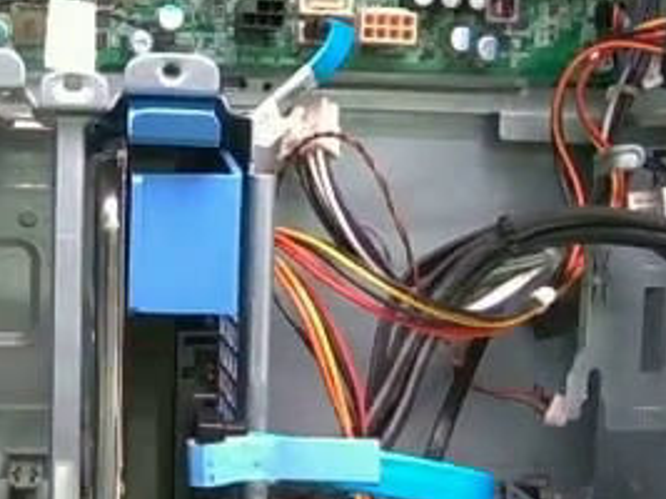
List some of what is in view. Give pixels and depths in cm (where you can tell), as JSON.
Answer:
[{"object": "disk", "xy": [180, 235], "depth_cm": 18.4}, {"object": "thin blue cable", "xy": [337, 470]}]

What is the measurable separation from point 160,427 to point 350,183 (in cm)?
17.2

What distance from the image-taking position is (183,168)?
186mm

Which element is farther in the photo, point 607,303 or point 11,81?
point 607,303

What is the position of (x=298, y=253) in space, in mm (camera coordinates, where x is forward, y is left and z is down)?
(285, 11, 1)

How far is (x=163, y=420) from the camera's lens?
0.626 ft

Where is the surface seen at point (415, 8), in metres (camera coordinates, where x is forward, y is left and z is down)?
(0.333, -0.026, -0.080)

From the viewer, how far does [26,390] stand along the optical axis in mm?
331

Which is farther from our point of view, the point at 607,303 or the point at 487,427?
the point at 487,427

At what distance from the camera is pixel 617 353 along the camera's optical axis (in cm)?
32.3

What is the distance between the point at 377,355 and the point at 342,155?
3.04 inches

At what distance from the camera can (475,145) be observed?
36.1 cm

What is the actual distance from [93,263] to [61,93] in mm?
35

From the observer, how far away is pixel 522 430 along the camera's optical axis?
1.250ft

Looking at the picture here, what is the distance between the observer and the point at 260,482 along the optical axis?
194mm

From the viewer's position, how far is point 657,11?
351 mm

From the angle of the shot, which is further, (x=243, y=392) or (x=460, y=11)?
(x=460, y=11)

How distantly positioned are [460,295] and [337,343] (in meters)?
0.046
